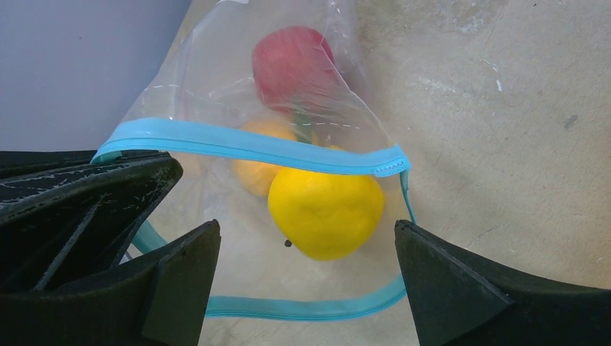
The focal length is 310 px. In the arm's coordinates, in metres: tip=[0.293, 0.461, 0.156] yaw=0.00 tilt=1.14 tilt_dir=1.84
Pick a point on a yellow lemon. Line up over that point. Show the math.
Yellow lemon: pixel (325, 205)
Where the gripper would land: (353, 238)
Error right in the picture ~ -0.010 m
Error up in the picture ~ 0.019 m
Picture right, in the arm's axes = (cos(yaw), sin(yaw)) = (cos(0.00), sin(0.00)) = (1.000, 0.000)
Picture up, in the arm's axes = (-sin(yaw), cos(yaw)) = (0.000, 1.000)
Move = error right * picture right + error up * picture up = -0.010 * (1.000, 0.000) + 0.019 * (0.000, 1.000) = (-0.010, 0.019) m
Target = tip + move = (0.293, 0.461) + (-0.010, 0.019) = (0.283, 0.480) m
Distance to move = sqrt((-0.010)**2 + 0.019**2) = 0.021 m
Lined up to begin with (within 0.02 m)? 0.021 >= 0.02, so no
